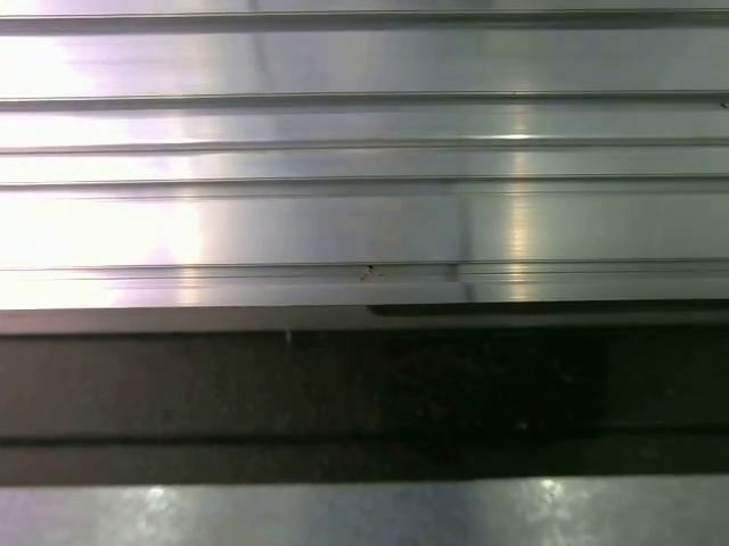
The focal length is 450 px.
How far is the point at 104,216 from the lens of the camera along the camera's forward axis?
215mm

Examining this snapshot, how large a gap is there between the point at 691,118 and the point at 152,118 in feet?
0.83

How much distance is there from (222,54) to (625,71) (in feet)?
0.62

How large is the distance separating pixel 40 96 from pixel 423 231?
19.1 cm

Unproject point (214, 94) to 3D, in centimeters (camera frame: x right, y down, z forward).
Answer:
(-7.0, -8.6, 20.9)

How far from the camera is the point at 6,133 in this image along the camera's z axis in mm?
209

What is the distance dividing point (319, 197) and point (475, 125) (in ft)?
0.26

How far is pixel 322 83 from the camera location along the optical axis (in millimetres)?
209

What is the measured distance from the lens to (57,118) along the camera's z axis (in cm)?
21.0

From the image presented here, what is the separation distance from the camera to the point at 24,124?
0.687ft

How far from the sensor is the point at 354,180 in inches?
8.38

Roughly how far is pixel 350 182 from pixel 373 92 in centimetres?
4.3

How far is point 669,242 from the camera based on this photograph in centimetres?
22.0

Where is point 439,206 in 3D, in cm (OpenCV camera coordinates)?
(3.6, -3.4, 21.7)

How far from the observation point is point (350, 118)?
21.0 cm

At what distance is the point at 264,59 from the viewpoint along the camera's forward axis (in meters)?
0.21

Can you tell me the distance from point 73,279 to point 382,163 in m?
0.16

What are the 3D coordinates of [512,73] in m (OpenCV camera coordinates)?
(0.069, -0.096, 0.209)
